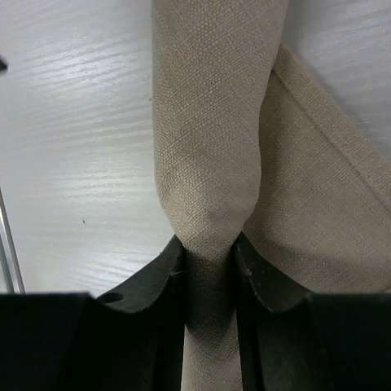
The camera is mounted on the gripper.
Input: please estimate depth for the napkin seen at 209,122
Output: It's roughly 0.111 m from the lens.
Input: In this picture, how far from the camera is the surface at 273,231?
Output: Maybe 0.142 m.
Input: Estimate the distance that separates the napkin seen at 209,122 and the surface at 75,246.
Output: Around 0.154 m, point to point.
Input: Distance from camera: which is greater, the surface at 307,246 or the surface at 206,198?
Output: That would be the surface at 307,246.
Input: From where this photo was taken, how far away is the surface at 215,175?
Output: 0.113 m from the camera.
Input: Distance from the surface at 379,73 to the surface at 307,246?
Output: Approximately 0.073 m.
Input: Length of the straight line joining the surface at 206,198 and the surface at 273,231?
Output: Roughly 0.045 m.
